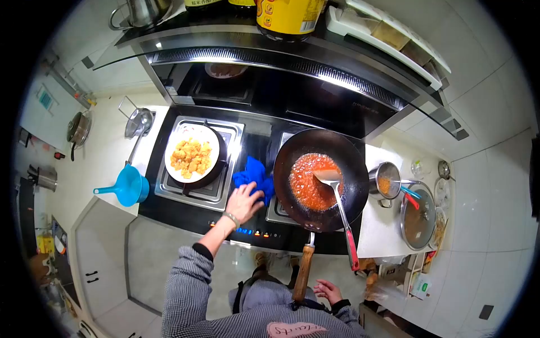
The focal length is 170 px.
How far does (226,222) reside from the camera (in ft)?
1.558

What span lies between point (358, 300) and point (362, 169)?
156.0 centimetres

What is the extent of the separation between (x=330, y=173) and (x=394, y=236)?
46.4 centimetres

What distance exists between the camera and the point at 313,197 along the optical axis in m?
0.573

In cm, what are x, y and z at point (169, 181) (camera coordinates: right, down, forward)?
(-42.2, 1.4, 56.8)

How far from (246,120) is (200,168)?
0.889 ft

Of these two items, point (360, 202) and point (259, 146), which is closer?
point (360, 202)

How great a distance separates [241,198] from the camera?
534mm

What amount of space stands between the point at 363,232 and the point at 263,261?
0.911 meters

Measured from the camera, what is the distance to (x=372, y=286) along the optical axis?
2.967 feet

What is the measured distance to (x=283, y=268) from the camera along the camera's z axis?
4.034ft

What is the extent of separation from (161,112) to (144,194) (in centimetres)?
36.6

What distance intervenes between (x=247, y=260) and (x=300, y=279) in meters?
1.010

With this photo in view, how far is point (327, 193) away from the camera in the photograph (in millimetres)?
582

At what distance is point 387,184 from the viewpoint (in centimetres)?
59.8

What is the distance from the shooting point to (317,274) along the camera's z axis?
132.4 cm

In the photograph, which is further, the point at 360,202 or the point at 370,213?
the point at 370,213

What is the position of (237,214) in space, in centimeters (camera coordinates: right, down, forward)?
(-12.9, 11.1, 51.2)

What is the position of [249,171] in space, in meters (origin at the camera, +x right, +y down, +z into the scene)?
(-0.103, -0.022, 0.598)

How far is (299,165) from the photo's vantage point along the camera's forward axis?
58.5 cm
